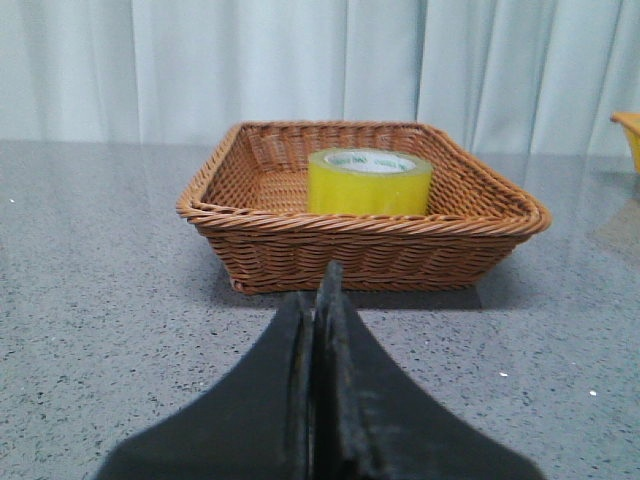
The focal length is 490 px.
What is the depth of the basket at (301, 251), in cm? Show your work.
Physical size ≈ 24.0 cm
Edges: (176, 210), (538, 202)
Apparent size = √((538 − 176)² + (210 − 202)²) = 362 px
Depth = focal length × physical size / apparent size = 490 × 24.0 / 362 = 32.5 cm
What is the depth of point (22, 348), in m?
0.278
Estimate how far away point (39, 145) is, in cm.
75.8
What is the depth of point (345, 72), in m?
0.741
